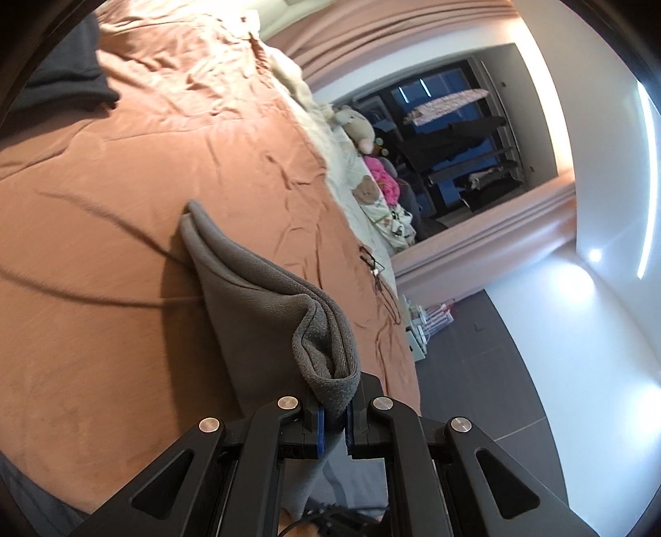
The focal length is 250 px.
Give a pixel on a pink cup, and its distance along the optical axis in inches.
can't see any pink cup
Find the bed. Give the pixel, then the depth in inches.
(123, 186), 8.2 inches
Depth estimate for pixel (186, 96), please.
14.2 inches
